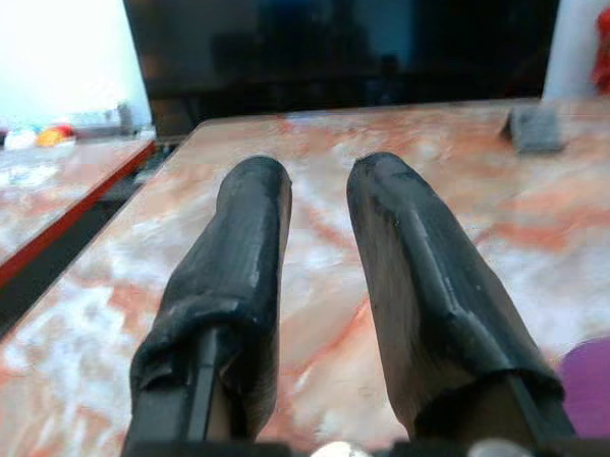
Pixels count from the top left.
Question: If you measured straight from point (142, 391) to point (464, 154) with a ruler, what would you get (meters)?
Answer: The segment joining point (142, 391) and point (464, 154) has a length of 0.640 meters.

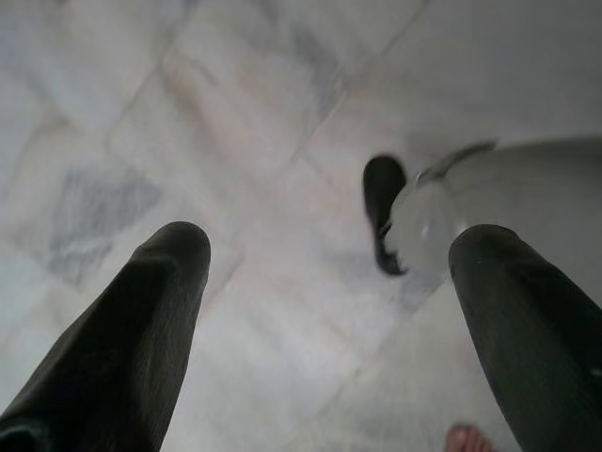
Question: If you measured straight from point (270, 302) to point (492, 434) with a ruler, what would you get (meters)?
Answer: The segment joining point (270, 302) and point (492, 434) has a length of 0.424 meters.

